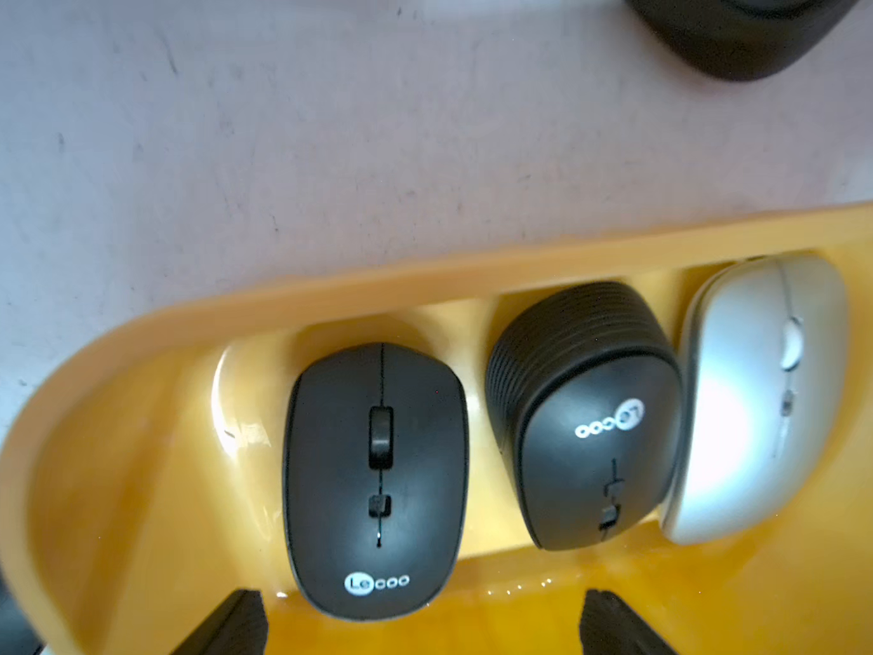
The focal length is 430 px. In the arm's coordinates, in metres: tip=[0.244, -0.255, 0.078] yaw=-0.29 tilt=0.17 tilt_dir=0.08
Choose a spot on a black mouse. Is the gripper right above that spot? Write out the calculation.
Black mouse: pixel (375, 482)
Going straight down, the gripper lands at: (400, 504)
Gap right in the picture ≈ -0.006 m
Gap up in the picture ≈ 0.007 m
Picture right, in the arm's axes = (cos(yaw), sin(yaw)) = (cos(-0.29), sin(-0.29)) = (0.958, -0.286)
Picture up, in the arm's axes = (-sin(yaw), cos(yaw)) = (0.286, 0.958)
Move = gap right × picture right + gap up × picture up = -0.006 × (0.958, -0.286) + 0.007 × (0.286, 0.958) = (-0.004, 0.008) m
Goal = tip + move = (0.244, -0.255) + (-0.004, 0.008) = (0.240, -0.247) m
Length of the move = √((-0.004)² + 0.008²) = 0.009 m
Lined up (within 0.02 m)? 0.009 < 0.02, so yes
